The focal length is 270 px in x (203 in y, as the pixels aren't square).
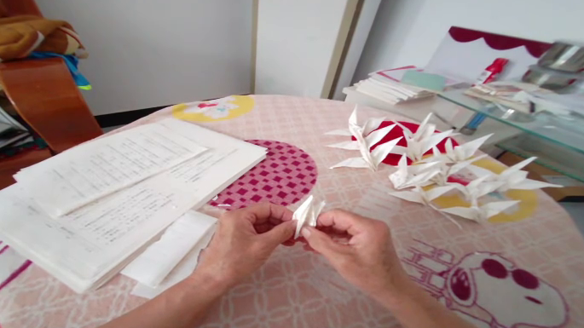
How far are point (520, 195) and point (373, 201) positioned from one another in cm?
26.1

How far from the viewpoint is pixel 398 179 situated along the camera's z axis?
1.534ft

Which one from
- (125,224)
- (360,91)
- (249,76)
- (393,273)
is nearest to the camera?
(393,273)

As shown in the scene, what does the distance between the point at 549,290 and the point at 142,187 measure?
56.2cm

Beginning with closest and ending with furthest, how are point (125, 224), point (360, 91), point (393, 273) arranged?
point (393, 273) < point (125, 224) < point (360, 91)

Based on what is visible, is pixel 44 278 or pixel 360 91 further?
pixel 360 91

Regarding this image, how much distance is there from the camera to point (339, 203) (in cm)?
42.1

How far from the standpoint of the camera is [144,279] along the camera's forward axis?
0.890 ft

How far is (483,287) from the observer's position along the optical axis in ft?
1.074

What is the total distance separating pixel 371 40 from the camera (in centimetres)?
141.4

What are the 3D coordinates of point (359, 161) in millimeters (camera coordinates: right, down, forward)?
(122, -4, 516)

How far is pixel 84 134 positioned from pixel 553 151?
5.258 ft

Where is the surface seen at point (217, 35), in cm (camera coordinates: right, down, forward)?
(-33.0, -73.1, 121.0)

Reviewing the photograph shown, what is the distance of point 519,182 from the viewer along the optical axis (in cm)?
46.6

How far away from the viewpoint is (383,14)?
135.2cm

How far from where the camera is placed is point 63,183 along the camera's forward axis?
375 millimetres

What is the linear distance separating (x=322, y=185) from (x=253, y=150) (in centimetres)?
15.8

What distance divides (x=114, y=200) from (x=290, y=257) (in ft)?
0.881

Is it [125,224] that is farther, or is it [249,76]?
[249,76]

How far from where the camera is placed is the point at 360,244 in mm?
250

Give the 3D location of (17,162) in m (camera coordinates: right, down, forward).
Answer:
(-0.760, -0.004, 0.674)

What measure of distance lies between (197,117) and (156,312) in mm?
529

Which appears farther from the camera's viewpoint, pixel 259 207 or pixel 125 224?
pixel 125 224
